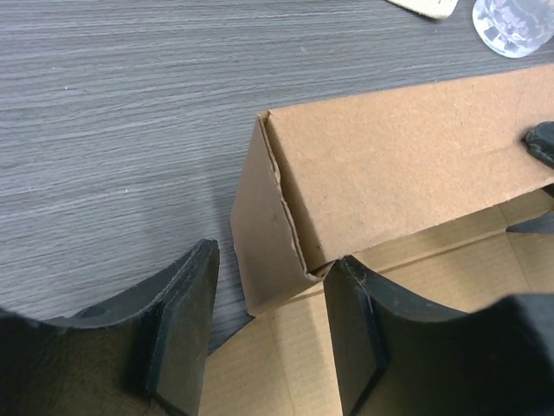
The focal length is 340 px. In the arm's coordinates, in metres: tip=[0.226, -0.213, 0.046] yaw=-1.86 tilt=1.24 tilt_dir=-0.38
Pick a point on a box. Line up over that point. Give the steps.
Box: at (410, 178)
Spot straight below the gripper: (270, 251)
Error right in the image ≈ 0.031 m
Error up in the image ≈ 0.011 m
Image right, in the arm's axes = (cos(yaw), sin(yaw)) = (cos(-1.86), sin(-1.86)) = (-0.285, -0.958)
Image up, in the arm's axes = (-sin(yaw), cos(yaw)) = (0.958, -0.285)
Move = error right × image right + error up × image up = 0.031 × (-0.285, -0.958) + 0.011 × (0.958, -0.285) = (0.002, -0.033) m
Target = tip + move = (0.226, -0.213) + (0.002, -0.033) = (0.228, -0.246) m
Length of the move = √(0.002² + (-0.033)²) = 0.033 m
Lined up before moving (within 0.02 m)? 0.033 ≥ 0.02, so no
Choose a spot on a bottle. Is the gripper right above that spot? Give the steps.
Bottle: at (514, 28)
Spot straight below the gripper: (270, 251)
Error right in the image ≈ 0.192 m
Error up in the image ≈ 0.183 m
Image right, in the arm's axes = (cos(yaw), sin(yaw)) = (cos(-1.86), sin(-1.86)) = (-0.285, -0.958)
Image up, in the arm's axes = (-sin(yaw), cos(yaw)) = (0.958, -0.285)
Move = error right × image right + error up × image up = 0.192 × (-0.285, -0.958) + 0.183 × (0.958, -0.285) = (0.121, -0.236) m
Target = tip + move = (0.226, -0.213) + (0.121, -0.236) = (0.347, -0.449) m
Length of the move = √(0.121² + (-0.236)²) = 0.265 m
Lined up (within 0.02 m)? 0.265 ≥ 0.02, so no
